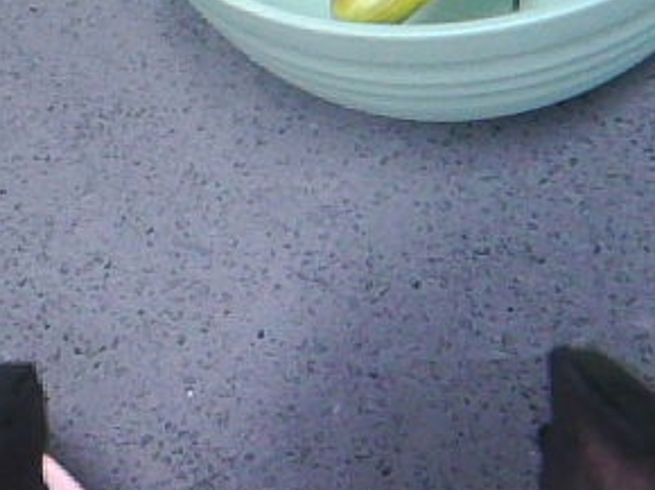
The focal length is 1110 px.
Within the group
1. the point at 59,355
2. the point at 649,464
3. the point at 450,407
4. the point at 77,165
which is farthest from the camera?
the point at 77,165

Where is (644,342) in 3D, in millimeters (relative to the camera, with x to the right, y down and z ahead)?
(85, 26, 304)

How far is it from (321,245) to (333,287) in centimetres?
1.5

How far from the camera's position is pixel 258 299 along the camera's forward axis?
1.078ft

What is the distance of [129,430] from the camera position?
317 millimetres

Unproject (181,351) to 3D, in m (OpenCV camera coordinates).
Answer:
(-0.042, 0.031, 0.325)

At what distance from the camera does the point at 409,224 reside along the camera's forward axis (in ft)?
1.09

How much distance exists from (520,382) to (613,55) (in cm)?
9.2

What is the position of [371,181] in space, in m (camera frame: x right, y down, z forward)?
(0.013, -0.019, 0.340)

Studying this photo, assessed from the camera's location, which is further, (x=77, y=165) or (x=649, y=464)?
(x=77, y=165)

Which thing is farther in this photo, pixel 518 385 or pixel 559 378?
pixel 518 385

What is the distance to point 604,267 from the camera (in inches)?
12.44

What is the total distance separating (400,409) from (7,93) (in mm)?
180

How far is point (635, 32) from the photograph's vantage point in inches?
10.22

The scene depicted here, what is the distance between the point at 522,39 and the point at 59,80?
19.2 centimetres

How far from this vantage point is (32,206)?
1.174ft

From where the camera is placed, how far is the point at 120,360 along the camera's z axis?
12.88 inches

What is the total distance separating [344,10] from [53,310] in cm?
12.7

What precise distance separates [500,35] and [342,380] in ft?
0.38

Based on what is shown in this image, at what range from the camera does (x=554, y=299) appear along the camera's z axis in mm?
314

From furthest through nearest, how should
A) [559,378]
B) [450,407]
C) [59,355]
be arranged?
[59,355]
[450,407]
[559,378]

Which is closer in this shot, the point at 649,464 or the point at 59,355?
the point at 649,464

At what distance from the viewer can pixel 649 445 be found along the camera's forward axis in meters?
0.09
